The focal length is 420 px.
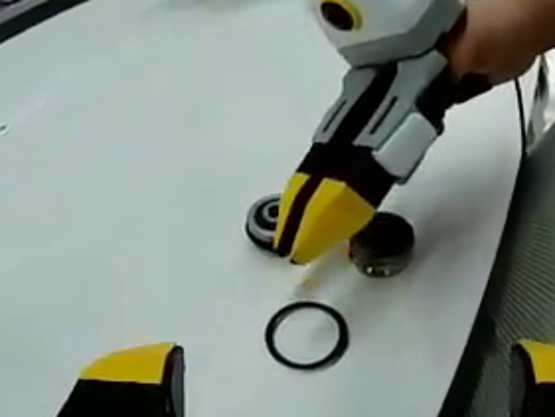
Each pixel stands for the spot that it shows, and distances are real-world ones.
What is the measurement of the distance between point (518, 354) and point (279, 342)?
0.506ft

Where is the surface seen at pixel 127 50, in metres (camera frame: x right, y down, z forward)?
(-0.262, -0.251, 0.635)

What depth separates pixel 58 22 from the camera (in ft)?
3.030

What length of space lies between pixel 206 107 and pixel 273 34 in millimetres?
221

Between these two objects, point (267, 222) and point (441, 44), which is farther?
point (267, 222)

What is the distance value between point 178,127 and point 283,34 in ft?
0.873

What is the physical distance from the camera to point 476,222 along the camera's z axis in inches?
10.66

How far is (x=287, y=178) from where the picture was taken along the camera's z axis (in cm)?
33.5

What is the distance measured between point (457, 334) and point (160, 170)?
275mm

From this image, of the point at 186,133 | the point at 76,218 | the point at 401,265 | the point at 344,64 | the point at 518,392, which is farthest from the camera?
the point at 344,64

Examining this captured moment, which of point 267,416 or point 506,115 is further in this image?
point 506,115

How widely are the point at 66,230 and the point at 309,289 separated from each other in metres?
0.212

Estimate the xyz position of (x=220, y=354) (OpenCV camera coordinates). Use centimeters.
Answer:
(-3.5, 8.3, 22.9)

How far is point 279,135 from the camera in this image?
38.4 centimetres

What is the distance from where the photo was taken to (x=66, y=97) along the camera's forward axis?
52.5 centimetres

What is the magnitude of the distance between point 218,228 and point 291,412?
14.6 centimetres

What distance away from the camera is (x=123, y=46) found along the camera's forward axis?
2.150 ft

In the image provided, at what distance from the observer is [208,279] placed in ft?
0.888

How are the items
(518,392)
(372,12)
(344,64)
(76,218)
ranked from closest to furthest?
1. (518,392)
2. (372,12)
3. (76,218)
4. (344,64)

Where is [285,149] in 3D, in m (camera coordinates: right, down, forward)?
(0.007, -0.052, 0.366)

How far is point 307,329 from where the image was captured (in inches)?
9.21

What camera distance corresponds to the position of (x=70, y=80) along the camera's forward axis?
577mm

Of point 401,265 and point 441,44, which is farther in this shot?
point 401,265
